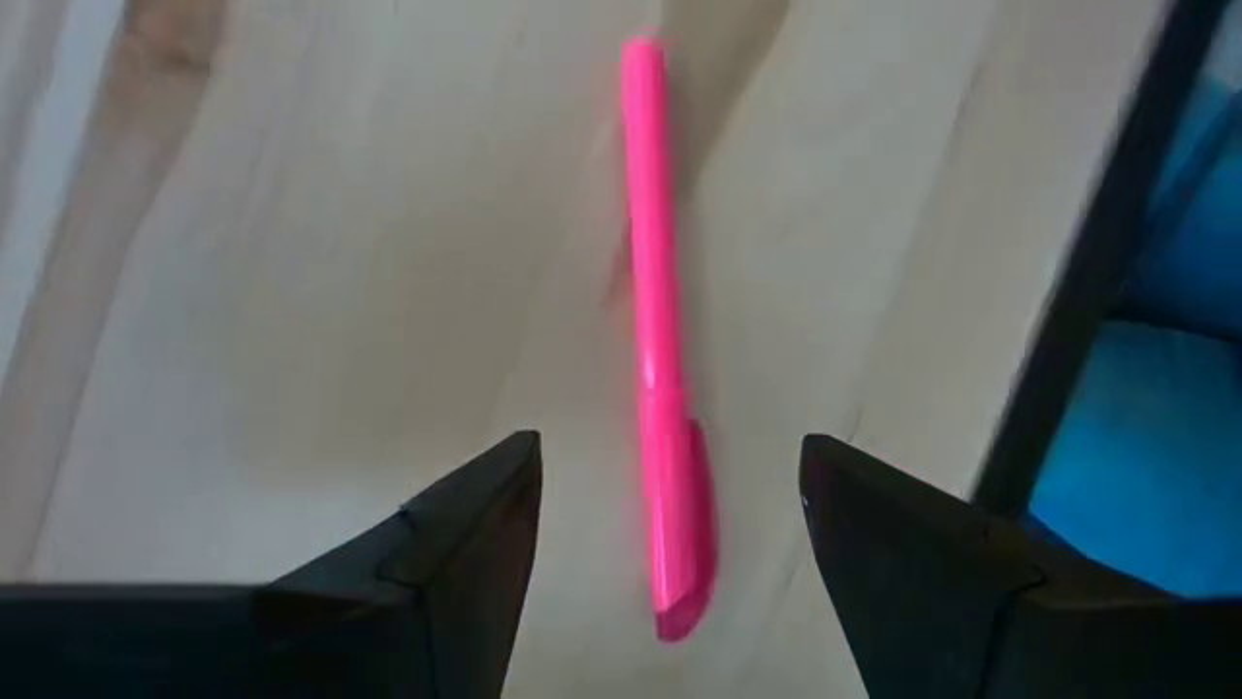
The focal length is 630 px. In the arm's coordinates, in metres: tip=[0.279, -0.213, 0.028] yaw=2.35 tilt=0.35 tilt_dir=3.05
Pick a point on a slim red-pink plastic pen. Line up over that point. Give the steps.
Slim red-pink plastic pen: at (656, 350)
Where the gripper would land: (621, 415)
Gap right in the image ≈ 0.007 m
Gap up in the image ≈ 0.016 m
Image right, in the arm's axes = (cos(yaw), sin(yaw)) = (cos(2.35), sin(2.35)) = (-0.703, 0.711)
Image up, in the arm's axes = (-sin(yaw), cos(yaw)) = (-0.711, -0.703)
Move = gap right × image right + gap up × image up = 0.007 × (-0.703, 0.711) + 0.016 × (-0.711, -0.703) = (-0.016, -0.006) m
New position = tip + move = (0.279, -0.213) + (-0.016, -0.006) = (0.263, -0.219) m
Length of the move = √((-0.016)² + (-0.006)²) = 0.017 m
Lined up before the move (within 0.02 m)? 0.017 < 0.02, so yes
